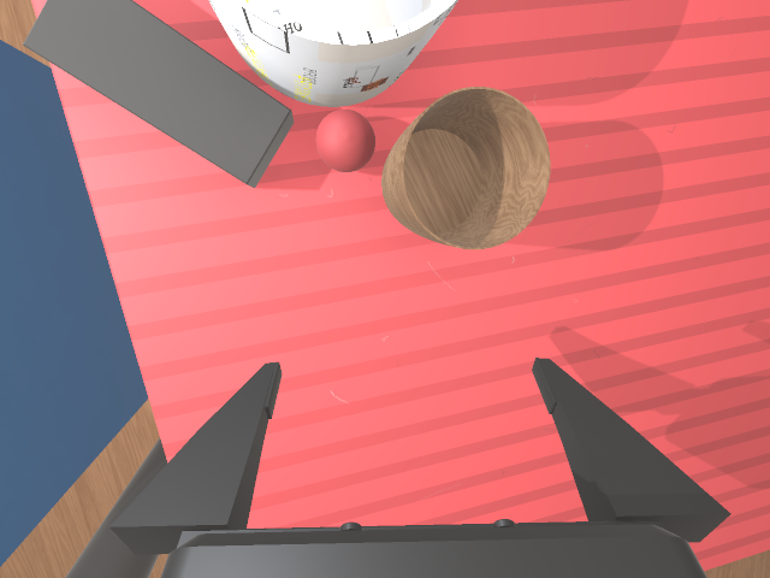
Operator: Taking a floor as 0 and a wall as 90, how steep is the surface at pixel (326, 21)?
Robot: 0°.
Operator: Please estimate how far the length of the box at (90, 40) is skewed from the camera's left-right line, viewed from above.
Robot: 33°.
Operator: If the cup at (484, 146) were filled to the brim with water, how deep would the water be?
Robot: 73mm.
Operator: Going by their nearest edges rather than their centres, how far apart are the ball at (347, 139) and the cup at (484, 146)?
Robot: 9mm.
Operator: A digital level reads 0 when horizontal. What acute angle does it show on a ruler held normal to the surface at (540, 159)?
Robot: 0°.
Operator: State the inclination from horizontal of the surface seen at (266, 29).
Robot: 90°.
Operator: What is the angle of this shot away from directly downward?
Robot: 14°.
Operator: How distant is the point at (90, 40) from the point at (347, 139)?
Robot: 128mm.
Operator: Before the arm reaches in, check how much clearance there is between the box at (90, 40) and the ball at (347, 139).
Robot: 15mm.
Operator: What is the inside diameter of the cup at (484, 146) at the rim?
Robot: 72mm.
